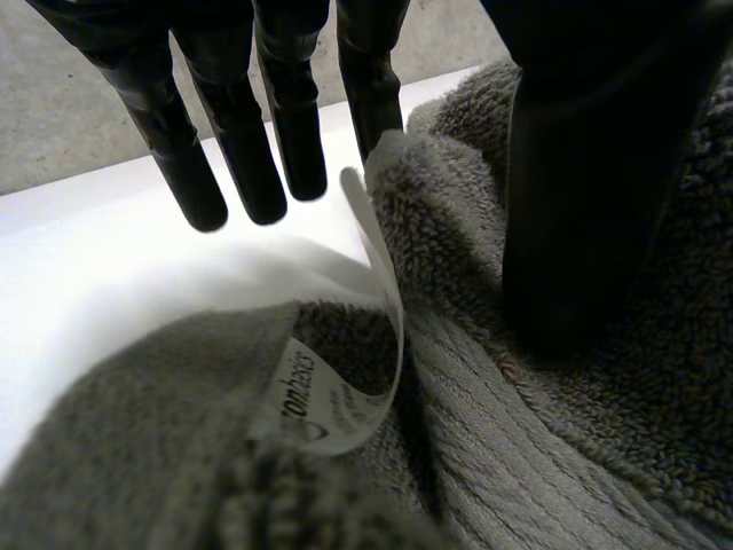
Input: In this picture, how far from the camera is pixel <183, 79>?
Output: Roughly 486 mm.
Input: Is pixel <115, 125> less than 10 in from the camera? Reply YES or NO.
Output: NO
